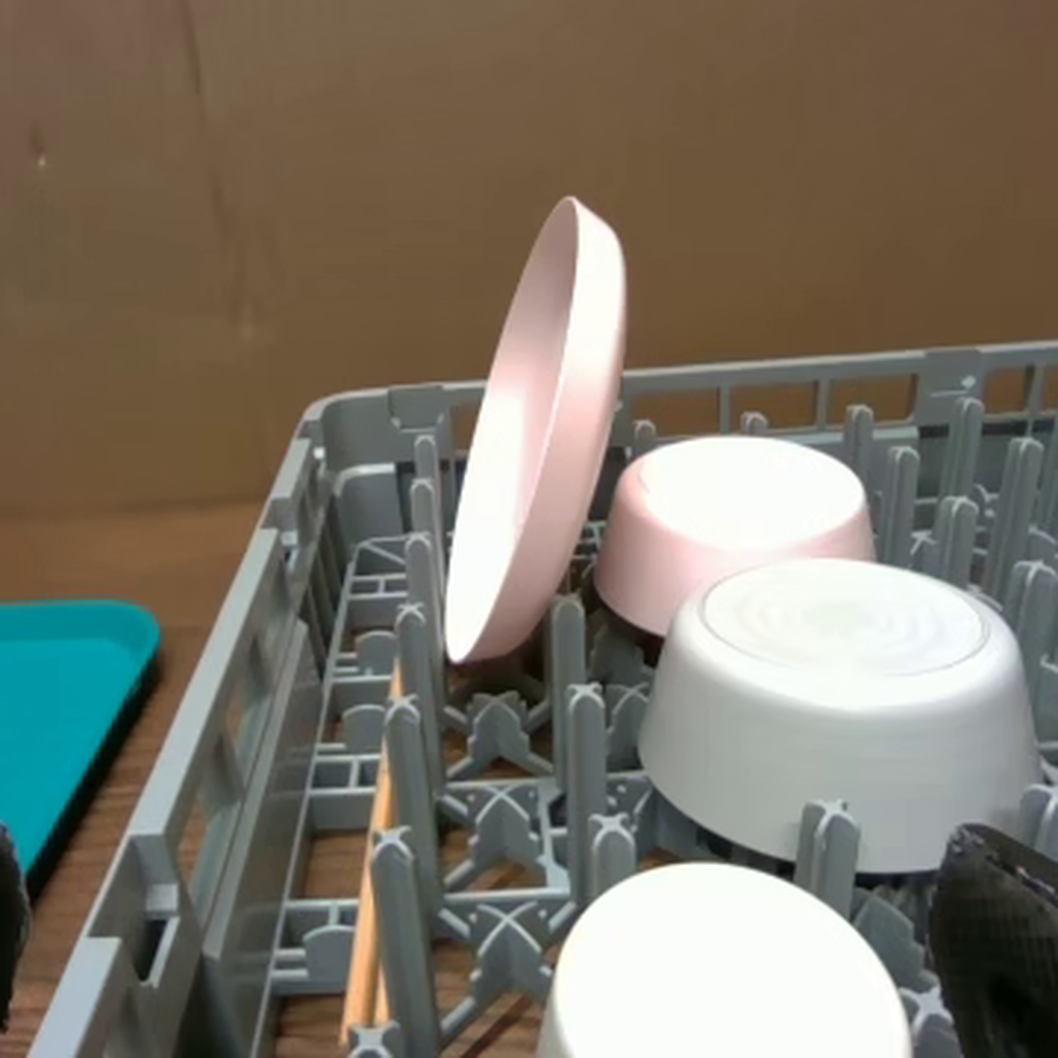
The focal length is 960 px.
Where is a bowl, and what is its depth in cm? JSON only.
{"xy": [839, 689], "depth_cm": 24.7}
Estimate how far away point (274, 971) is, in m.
0.282
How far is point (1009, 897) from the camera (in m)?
0.082
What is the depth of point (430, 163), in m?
0.544
